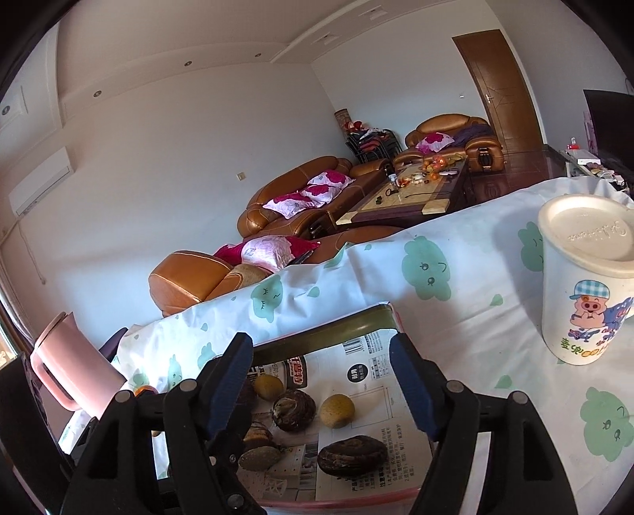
the point at (x=492, y=101) distance to camera (mm) = 2319
sensor-to-point at (x=167, y=226) distance (mm) = 2062
the point at (x=337, y=262) z distance from camera (mm) = 268
camera depth of the point at (x=355, y=294) (mm) = 233
